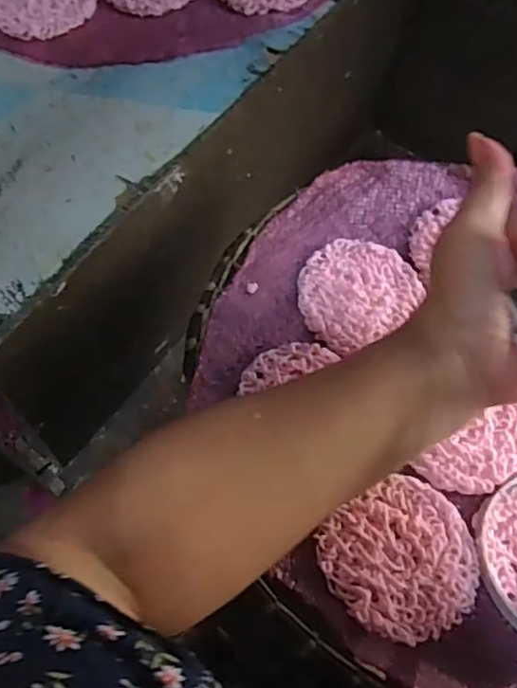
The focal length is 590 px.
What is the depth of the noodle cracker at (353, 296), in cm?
36.7
